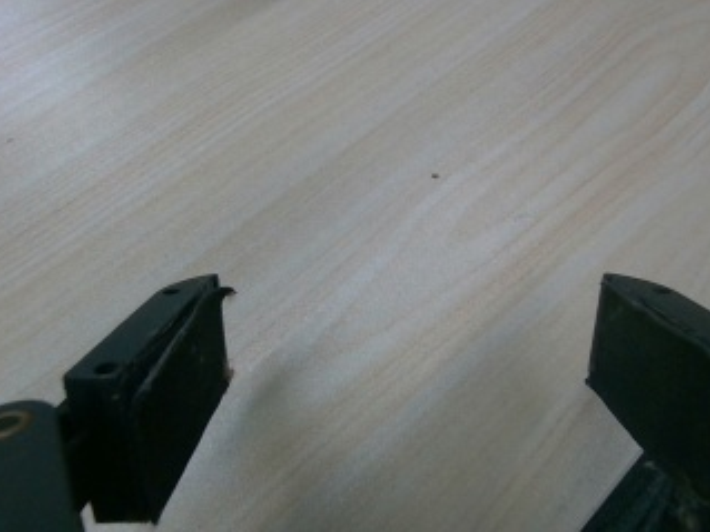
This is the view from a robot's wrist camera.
For this image, determine the depth of the point at (575, 281).
1: 0.074 meters 2: 0.123 meters
-> 2
Distance between the point at (194, 143) and the point at (421, 239) please
1: 0.124 meters 2: 0.077 meters 3: 0.325 meters 4: 0.201 meters
-> 2
What's the range from the camera to the point at (646, 63)?
1: 0.083 meters 2: 0.150 meters
-> 2
Please verify whether the lens is less than 0.08 meters from the point at (194, 143).
1: Yes 2: No
-> 2
How much distance separates the camera from the point at (421, 239)?
1: 0.230 meters 2: 0.131 meters
-> 2
Camera distance of the point at (76, 87)?
1: 0.164 meters 2: 0.093 meters 3: 0.053 meters
-> 1
How far is the point at (639, 25) from where the picture was taken?
1: 0.073 meters 2: 0.156 meters
-> 2
Let me know the depth of the point at (76, 67).
1: 0.168 meters 2: 0.096 meters
-> 1
